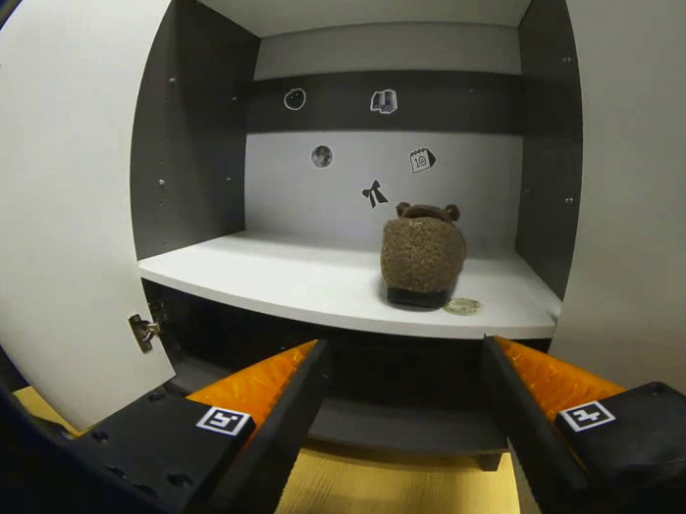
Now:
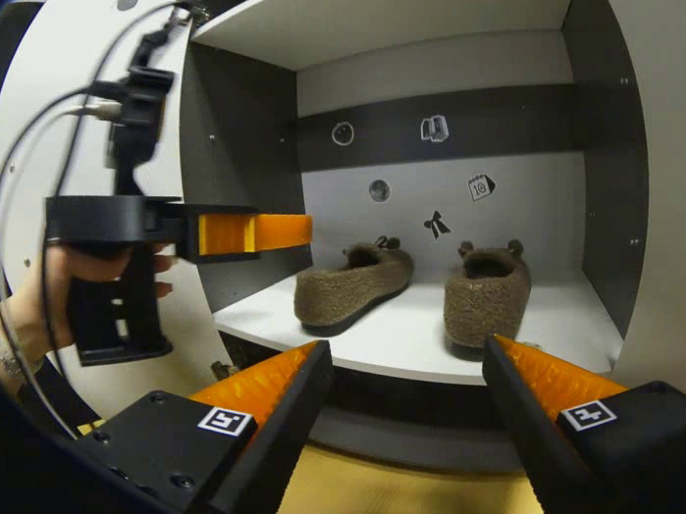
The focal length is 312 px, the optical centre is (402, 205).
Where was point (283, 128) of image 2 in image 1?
[237, 88]
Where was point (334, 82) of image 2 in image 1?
[295, 52]
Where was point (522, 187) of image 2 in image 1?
[461, 164]
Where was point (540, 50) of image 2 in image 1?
[494, 43]
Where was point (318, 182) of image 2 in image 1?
[262, 144]
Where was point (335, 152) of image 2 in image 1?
[283, 116]
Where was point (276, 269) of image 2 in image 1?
[210, 225]
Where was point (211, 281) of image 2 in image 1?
[142, 228]
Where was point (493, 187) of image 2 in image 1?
[433, 161]
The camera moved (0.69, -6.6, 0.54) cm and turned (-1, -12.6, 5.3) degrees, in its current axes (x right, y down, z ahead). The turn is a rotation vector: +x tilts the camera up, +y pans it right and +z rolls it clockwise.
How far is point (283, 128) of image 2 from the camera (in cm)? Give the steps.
Match in image 1: (237, 88)
Lens distortion: too large to triangulate
Estimated depth ~ 52.2 cm
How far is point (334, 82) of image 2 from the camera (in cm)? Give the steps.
Match in image 1: (295, 52)
Lens distortion: too large to triangulate
Estimated depth ~ 52.3 cm
